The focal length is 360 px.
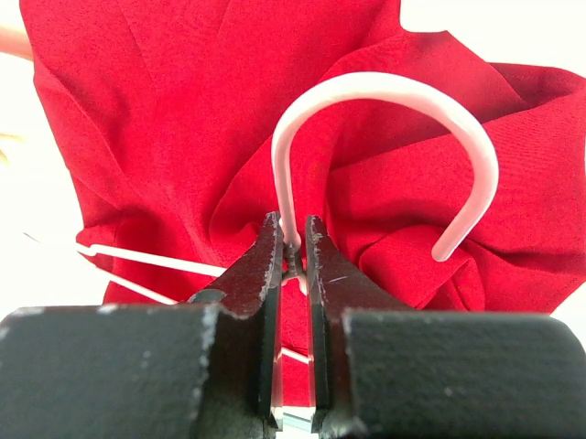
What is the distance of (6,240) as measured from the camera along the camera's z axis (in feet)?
1.361

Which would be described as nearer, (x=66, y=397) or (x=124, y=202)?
(x=66, y=397)

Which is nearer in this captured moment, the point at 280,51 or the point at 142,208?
the point at 280,51

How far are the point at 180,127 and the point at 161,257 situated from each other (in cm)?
11.6

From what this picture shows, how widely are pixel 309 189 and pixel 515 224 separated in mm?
133

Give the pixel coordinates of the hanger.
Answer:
(385,84)

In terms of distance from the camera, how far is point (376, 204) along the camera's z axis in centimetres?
23.0

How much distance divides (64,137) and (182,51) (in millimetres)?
113

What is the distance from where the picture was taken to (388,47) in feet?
0.699

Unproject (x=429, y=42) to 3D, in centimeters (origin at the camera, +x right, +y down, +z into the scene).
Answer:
(8.0, -10.8, 21.4)

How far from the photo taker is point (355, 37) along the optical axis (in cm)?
21.6

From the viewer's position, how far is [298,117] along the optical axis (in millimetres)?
104

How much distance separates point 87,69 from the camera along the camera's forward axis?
23.1 centimetres

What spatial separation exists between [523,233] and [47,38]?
0.322 metres

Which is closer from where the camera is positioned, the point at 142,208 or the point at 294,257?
the point at 294,257

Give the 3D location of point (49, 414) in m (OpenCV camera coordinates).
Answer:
(-0.022, 0.017, 0.032)

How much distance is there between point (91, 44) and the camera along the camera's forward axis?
0.225 m

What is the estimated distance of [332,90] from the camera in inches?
3.74
